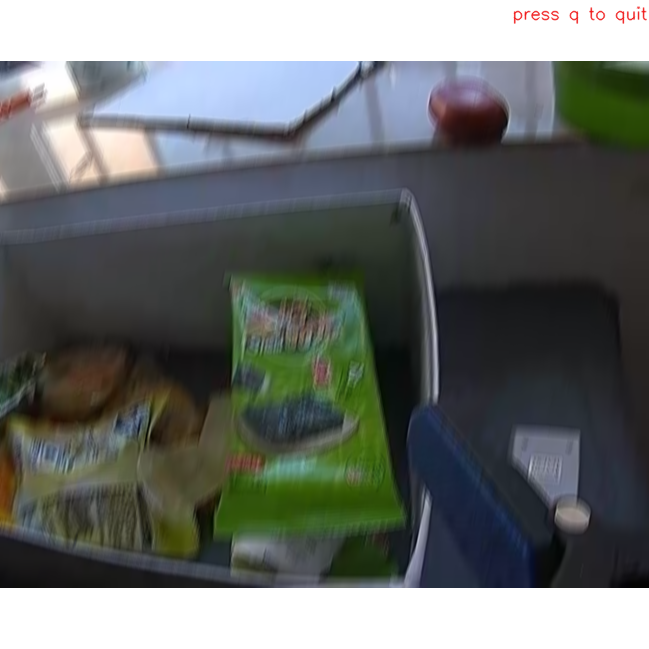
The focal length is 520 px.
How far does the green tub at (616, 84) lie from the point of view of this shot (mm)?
259
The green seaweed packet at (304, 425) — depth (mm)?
233
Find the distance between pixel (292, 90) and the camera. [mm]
398
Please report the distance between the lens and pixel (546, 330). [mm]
352
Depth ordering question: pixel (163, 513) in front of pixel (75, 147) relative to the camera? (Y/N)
Y.
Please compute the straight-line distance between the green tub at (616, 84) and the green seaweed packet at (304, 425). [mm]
268
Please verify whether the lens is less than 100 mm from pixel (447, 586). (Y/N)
N.
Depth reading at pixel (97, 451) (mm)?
265
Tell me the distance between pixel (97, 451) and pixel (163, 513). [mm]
52
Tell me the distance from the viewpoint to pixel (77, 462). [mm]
257
